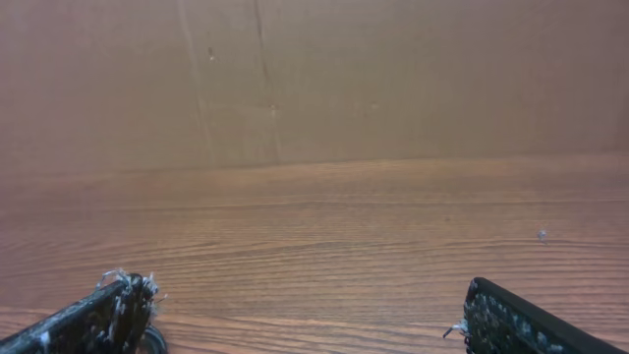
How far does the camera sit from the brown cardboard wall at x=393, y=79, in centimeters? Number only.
54.9
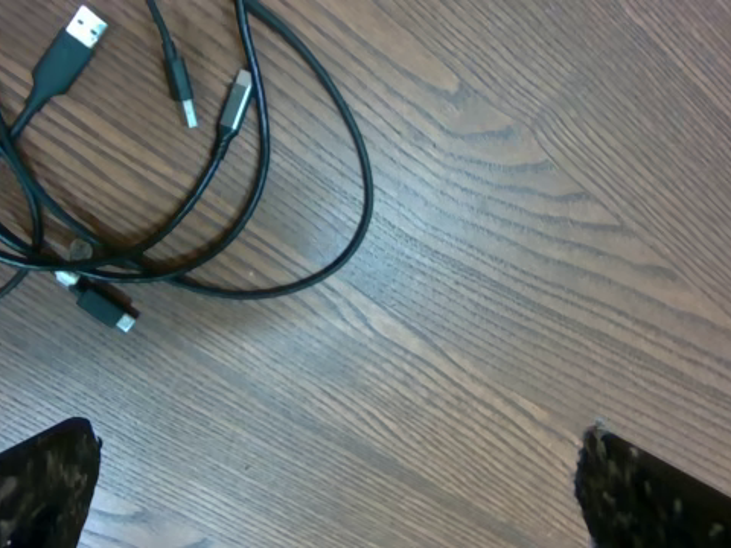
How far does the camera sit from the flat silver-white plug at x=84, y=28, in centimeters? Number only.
20.9
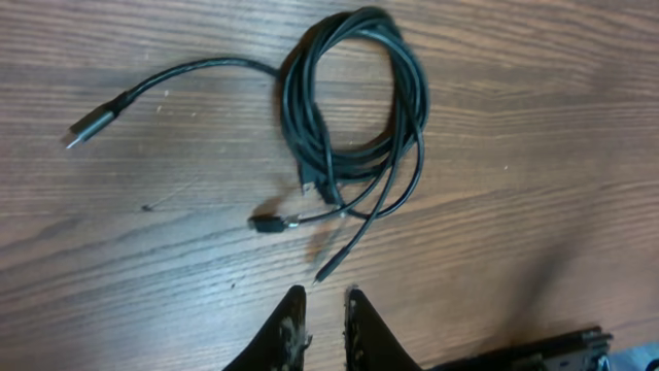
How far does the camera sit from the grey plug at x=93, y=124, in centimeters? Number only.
17.9
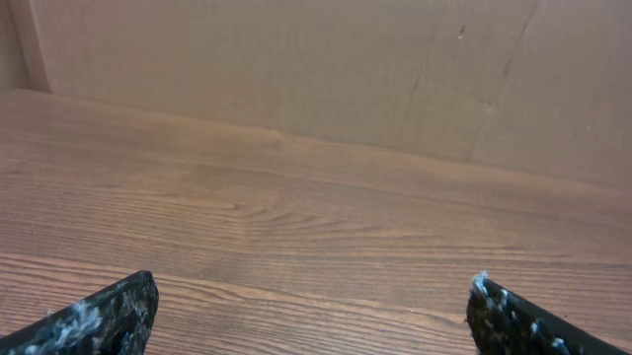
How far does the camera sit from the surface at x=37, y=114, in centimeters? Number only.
52.1
